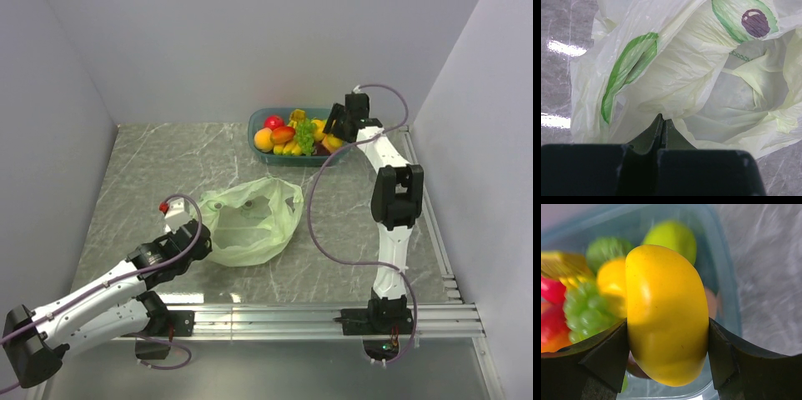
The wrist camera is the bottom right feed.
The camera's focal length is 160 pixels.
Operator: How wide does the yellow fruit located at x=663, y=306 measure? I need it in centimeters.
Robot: approximately 6.0 cm
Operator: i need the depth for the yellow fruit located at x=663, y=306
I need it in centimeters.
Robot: approximately 10.5 cm
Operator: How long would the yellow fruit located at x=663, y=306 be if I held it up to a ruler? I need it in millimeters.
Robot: approximately 106 mm
